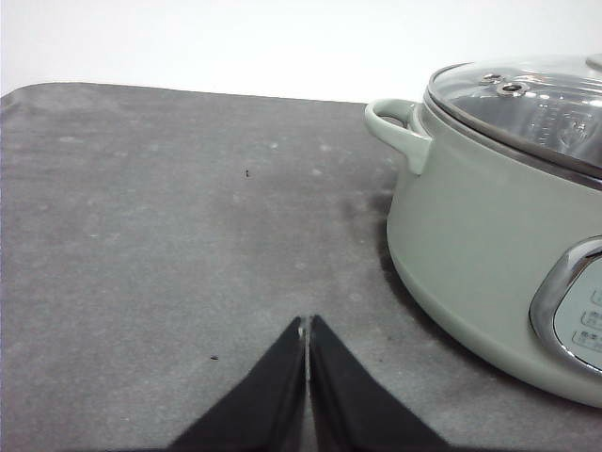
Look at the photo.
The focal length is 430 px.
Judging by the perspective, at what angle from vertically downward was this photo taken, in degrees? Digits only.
57
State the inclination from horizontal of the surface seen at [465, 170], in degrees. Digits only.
87
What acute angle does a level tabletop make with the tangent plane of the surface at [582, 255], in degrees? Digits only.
73
